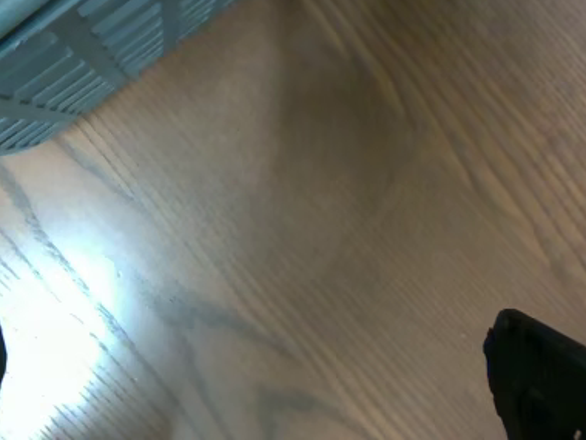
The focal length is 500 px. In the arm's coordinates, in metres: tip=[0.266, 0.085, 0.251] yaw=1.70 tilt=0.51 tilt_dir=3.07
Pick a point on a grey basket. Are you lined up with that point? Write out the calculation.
Grey basket: at (23, 8)
Going straight down, the gripper lands at: (197, 225)
Gap right in the picture ≈ -0.037 m
Gap up in the picture ≈ 0.058 m
Picture right, in the arm's axes = (cos(yaw), sin(yaw)) = (cos(1.70), sin(1.70)) = (-0.129, 0.992)
Picture up, in the arm's axes = (-sin(yaw), cos(yaw)) = (-0.992, -0.129)
Move = gap right × picture right + gap up × picture up = -0.037 × (-0.129, 0.992) + 0.058 × (-0.992, -0.129) = (-0.053, -0.044) m
New position = tip + move = (0.266, 0.085) + (-0.053, -0.044) = (0.213, 0.041) m
Length of the move = √((-0.053)² + (-0.044)²) = 0.069 m
Lined up (within 0.02 m)? 0.069 ≥ 0.02, so no
